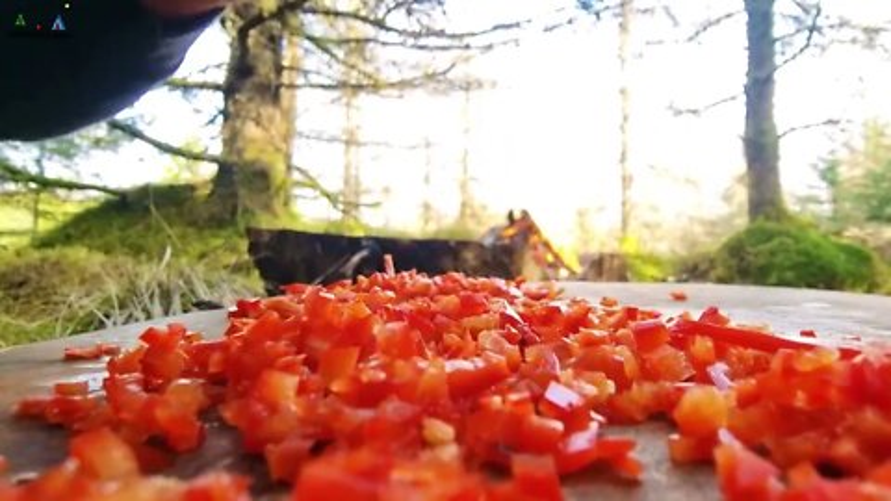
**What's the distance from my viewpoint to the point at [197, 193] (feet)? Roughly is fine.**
16

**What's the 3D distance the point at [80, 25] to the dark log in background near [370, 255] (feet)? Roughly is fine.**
5

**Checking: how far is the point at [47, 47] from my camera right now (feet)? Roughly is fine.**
9

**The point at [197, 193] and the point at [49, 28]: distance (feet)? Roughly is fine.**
7

